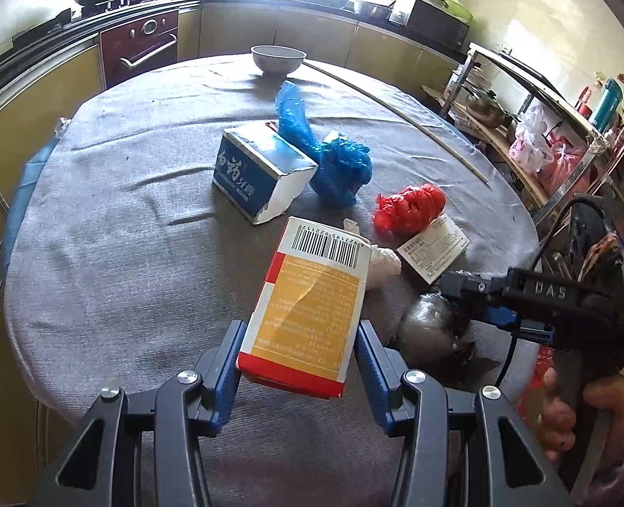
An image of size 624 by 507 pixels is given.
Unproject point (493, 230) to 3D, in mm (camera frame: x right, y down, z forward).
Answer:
(277, -36, 338)

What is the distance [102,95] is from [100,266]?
433 mm

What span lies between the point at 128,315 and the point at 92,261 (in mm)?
67

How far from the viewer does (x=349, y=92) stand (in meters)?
0.500

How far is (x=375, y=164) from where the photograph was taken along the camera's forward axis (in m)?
0.341

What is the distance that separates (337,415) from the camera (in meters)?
0.159

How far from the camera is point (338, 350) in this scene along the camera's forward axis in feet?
0.340

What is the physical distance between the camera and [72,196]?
0.201 m

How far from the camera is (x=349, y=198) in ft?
0.833

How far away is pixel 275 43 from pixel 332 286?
5.125 feet

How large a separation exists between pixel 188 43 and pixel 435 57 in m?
1.409

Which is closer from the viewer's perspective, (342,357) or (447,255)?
(342,357)

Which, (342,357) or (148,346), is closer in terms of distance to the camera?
(342,357)

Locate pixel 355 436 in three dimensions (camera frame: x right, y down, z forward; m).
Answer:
(0.032, 0.127, 0.153)

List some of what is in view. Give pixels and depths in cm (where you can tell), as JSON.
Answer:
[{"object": "white bowl", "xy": [278, 58], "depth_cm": 41.6}, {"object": "red bag", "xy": [412, 208], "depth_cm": 24.9}, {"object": "dark red oven", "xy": [140, 49]}, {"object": "round cloth-covered table", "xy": [125, 264], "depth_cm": 18.2}, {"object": "blue bag", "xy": [333, 160], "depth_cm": 22.8}, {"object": "metal shelf rack", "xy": [559, 134]}]

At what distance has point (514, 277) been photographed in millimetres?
130

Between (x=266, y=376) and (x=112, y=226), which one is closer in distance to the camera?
(x=266, y=376)

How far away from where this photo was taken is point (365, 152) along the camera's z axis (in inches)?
9.48
